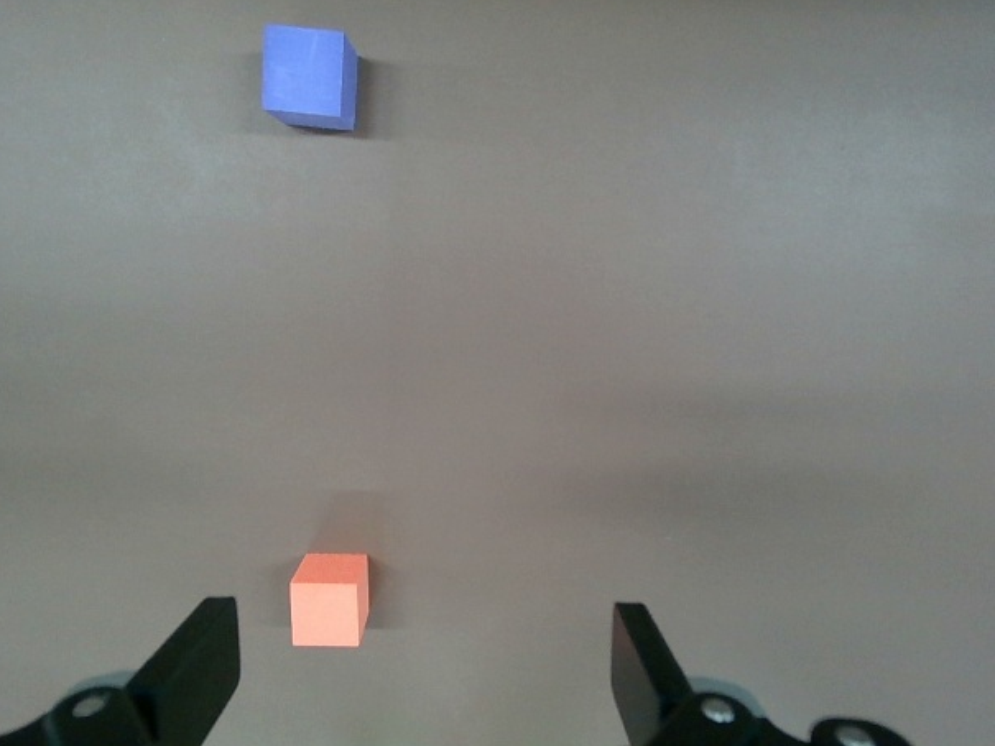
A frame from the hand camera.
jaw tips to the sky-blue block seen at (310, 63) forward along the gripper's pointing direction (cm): 33.7
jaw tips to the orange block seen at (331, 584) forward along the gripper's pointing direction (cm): 38.3
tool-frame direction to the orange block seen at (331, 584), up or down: down
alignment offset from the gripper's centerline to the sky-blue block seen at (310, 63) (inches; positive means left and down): [4.2, -10.2]
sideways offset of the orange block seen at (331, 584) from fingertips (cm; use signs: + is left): 11.1
